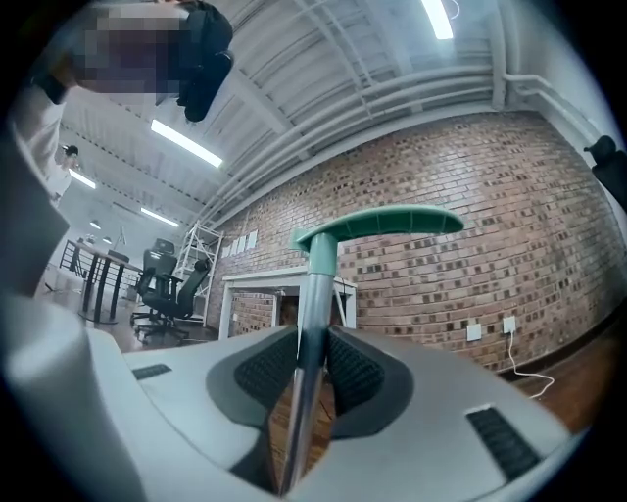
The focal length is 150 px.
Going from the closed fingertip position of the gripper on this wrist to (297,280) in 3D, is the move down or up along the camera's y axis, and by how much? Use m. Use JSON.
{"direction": "down", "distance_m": 0.075}

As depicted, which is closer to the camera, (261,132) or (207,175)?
(261,132)

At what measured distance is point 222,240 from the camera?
2.73 m

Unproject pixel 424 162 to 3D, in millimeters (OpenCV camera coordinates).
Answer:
(959, -750, 981)

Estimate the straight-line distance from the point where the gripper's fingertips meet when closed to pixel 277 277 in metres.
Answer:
0.57

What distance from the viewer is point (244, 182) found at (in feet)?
7.37

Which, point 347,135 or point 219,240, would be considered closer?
point 347,135

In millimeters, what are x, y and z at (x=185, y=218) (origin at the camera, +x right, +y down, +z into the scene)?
(-4164, -1026, 3905)

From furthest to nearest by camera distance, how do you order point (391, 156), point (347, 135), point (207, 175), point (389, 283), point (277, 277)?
point (207, 175) > point (347, 135) > point (391, 156) > point (389, 283) > point (277, 277)

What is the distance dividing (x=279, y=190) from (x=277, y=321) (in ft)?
5.71

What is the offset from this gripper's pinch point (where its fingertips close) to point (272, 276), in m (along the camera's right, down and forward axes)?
(-0.178, 0.074, 0.557)

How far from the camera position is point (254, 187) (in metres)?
2.63

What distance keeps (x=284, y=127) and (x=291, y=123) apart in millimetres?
273

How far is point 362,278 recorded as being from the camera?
3.305 ft

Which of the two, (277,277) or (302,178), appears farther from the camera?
(302,178)

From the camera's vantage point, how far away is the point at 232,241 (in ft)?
7.92

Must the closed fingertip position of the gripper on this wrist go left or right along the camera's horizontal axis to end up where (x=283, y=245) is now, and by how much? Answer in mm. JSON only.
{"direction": "left", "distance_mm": 315}

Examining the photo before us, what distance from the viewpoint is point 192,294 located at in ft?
4.45

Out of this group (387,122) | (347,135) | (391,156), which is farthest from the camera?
(347,135)

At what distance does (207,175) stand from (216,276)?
6.641 feet

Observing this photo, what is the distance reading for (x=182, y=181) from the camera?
100.01 inches

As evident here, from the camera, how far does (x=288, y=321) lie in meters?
1.22

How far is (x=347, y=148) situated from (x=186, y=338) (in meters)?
2.98

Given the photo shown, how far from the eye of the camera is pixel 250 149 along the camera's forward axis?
6.696 ft

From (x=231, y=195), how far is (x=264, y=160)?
3.063 feet

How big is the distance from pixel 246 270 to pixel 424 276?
191.0cm

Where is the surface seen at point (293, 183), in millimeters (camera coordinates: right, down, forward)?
(-270, -907, 1933)
